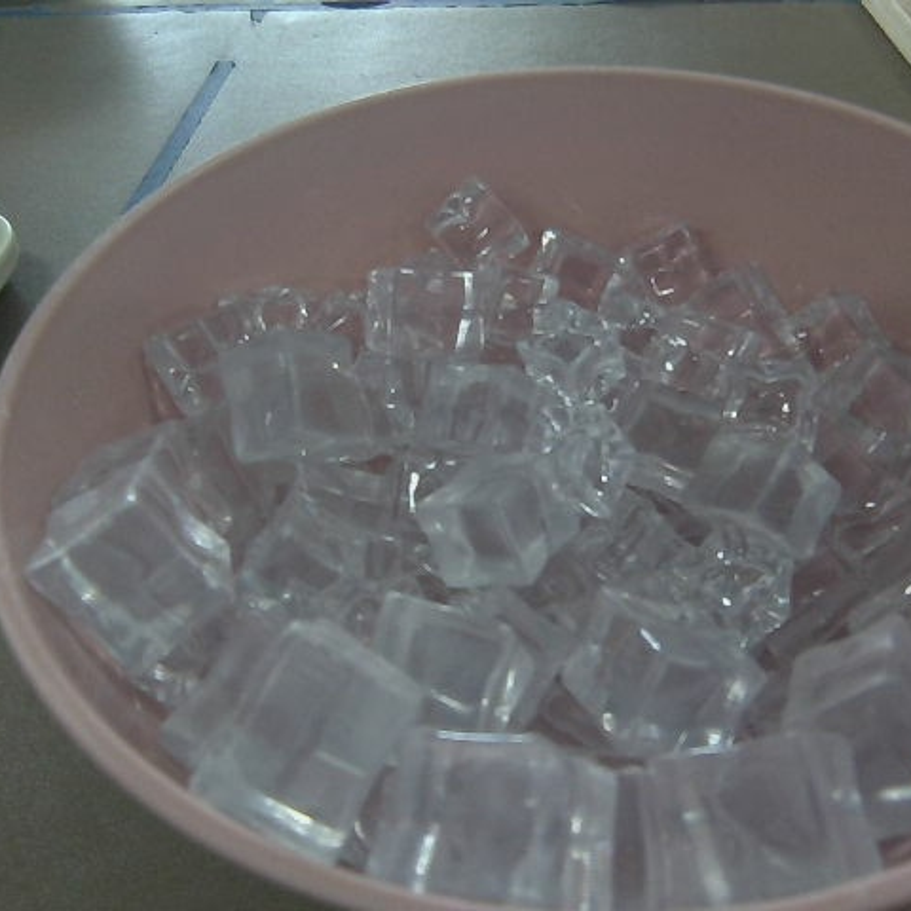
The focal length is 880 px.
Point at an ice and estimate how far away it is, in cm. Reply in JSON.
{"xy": [758, 820], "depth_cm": 12.4}
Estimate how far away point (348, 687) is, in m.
0.133
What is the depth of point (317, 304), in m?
0.215
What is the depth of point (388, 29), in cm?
48.4
